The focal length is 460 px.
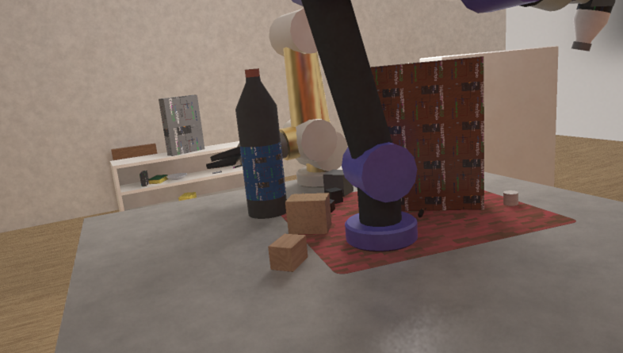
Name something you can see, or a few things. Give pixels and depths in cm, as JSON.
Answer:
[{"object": "box", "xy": [308, 213], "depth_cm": 84.8}, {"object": "bottle", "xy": [590, 22], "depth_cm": 80.6}, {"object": "block", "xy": [288, 252], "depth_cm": 69.6}]

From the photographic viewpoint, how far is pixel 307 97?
3.733ft

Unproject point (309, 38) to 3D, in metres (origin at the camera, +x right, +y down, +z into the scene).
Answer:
(-0.005, -0.333, 1.111)

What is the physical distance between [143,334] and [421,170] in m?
0.592

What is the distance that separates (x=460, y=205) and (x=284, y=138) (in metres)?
0.446

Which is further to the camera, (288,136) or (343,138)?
(343,138)

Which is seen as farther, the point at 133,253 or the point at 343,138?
the point at 343,138

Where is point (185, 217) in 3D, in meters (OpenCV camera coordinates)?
(-0.287, 0.093, 1.036)

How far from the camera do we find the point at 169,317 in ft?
1.956

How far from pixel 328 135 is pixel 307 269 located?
0.511 metres

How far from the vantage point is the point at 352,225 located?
2.557 feet

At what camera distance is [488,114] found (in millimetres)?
2225

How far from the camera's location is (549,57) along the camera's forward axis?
231.6 centimetres

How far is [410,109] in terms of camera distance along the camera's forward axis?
894mm

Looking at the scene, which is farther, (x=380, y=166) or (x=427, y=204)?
(x=427, y=204)

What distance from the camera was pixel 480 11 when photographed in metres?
0.691

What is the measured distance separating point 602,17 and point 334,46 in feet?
1.593

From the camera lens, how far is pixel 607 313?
1.716ft
